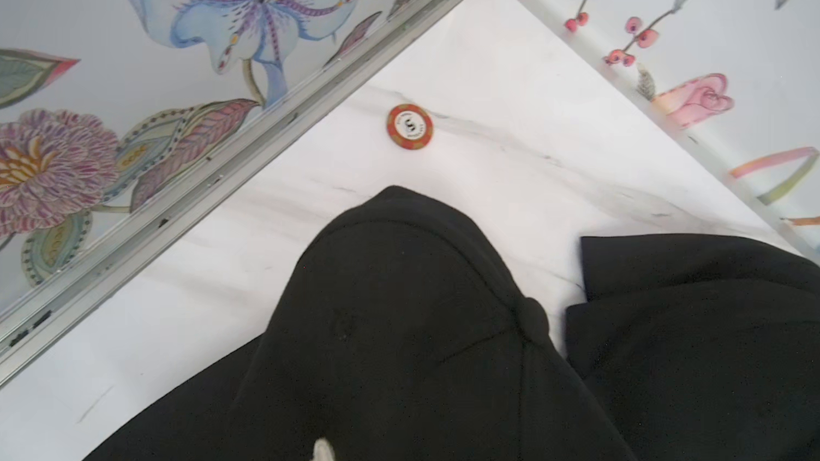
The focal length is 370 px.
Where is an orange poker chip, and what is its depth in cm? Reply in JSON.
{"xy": [410, 127], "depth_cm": 30.3}
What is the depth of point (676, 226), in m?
0.330
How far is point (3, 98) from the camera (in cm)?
18.0
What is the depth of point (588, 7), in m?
0.379
